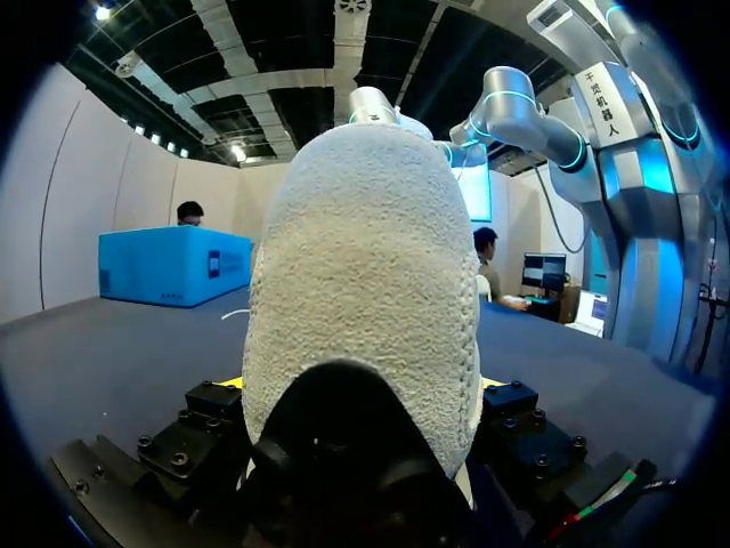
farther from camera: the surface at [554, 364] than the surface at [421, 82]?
no

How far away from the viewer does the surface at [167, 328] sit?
approximately 9.0 in

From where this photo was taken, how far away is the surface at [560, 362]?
approximately 7.1 in

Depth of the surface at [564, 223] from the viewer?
approximately 83.0 in

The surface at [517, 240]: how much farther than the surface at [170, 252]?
approximately 78.2 in

